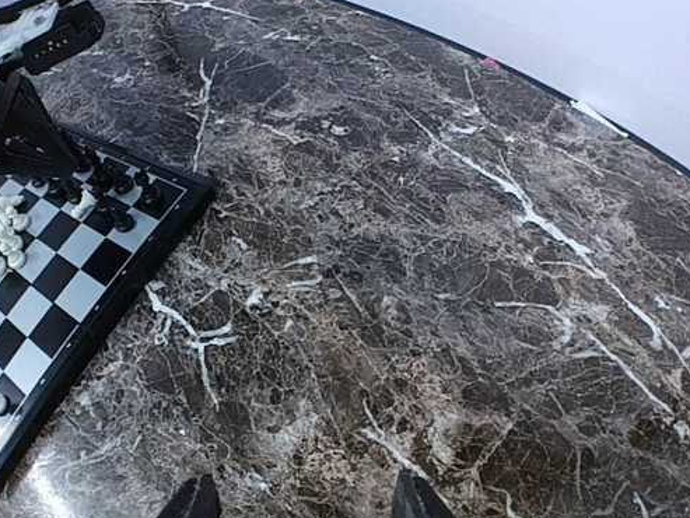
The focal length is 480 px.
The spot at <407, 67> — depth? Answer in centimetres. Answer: 43.6 centimetres, roughly.
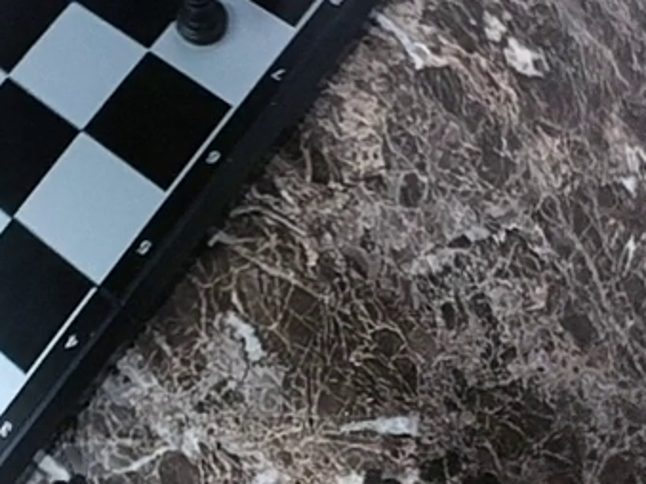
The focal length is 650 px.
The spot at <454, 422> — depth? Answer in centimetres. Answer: 19.1 centimetres, roughly.
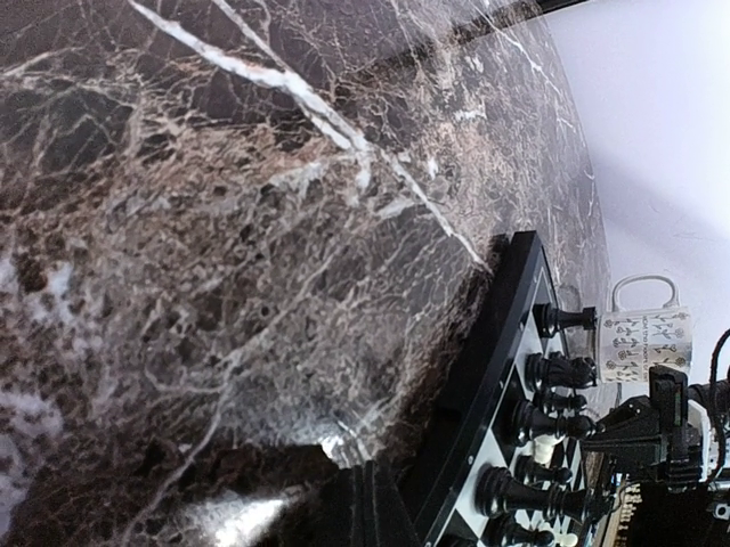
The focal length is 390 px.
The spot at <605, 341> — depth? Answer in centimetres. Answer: 37.9 centimetres, roughly.
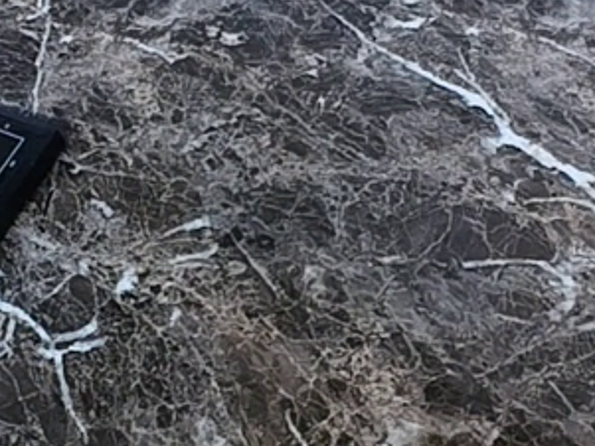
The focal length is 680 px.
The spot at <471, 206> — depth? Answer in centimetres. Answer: 32.7 centimetres, roughly.
